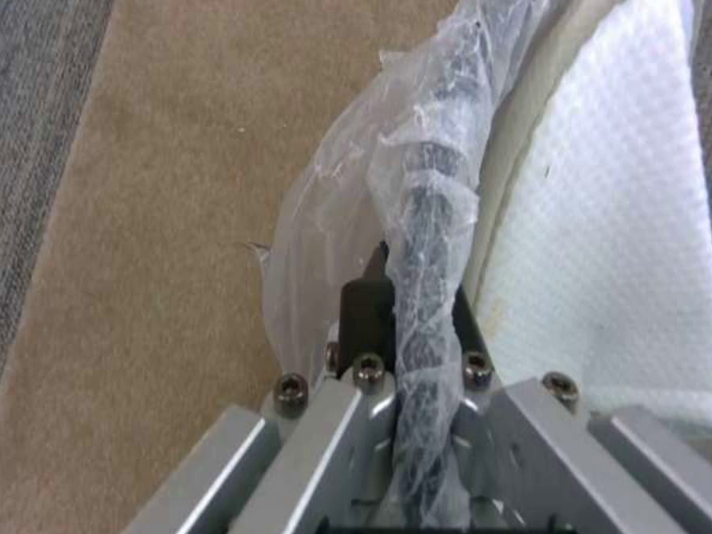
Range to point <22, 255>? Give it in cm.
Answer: 37.0 centimeters from the camera.
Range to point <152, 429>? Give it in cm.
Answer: 35.6 centimeters from the camera.
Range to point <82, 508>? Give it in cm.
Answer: 33.0 centimeters from the camera.
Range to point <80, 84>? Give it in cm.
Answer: 42.0 centimeters from the camera.
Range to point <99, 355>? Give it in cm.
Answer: 36.0 centimeters from the camera.
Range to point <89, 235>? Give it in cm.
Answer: 38.2 centimeters from the camera.
